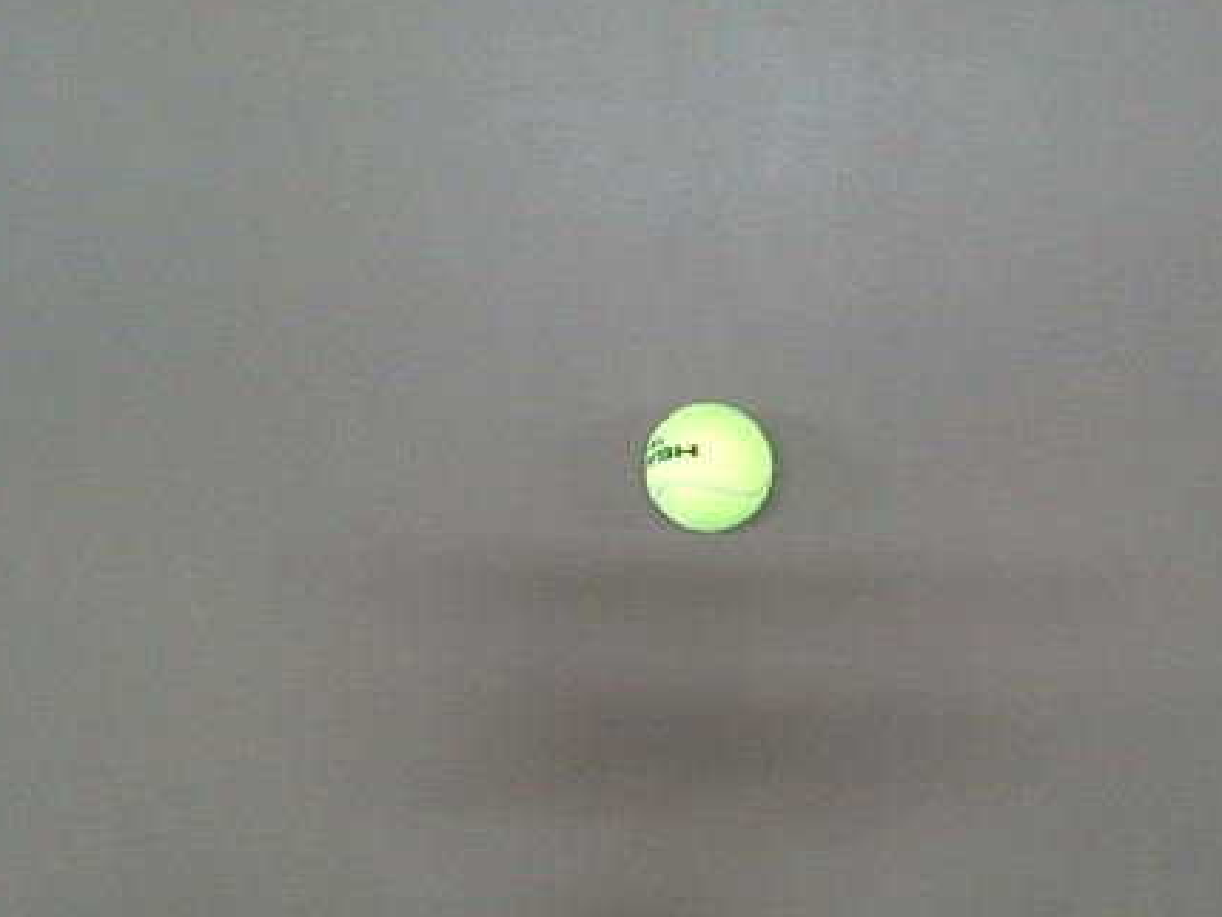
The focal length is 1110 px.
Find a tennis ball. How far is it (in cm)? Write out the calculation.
Location: (710, 462)
Edge pixels: (707, 402), (707, 531)
Size in the image = 531 − 402 = 129 px
Physical size ≈ 6.4 cm
Distance = focal length × physical size / size in the image = 1110 × 6.4 / 129 = 55.1 cm
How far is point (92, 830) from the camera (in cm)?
65.6
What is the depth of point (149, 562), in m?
0.619
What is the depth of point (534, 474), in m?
0.604
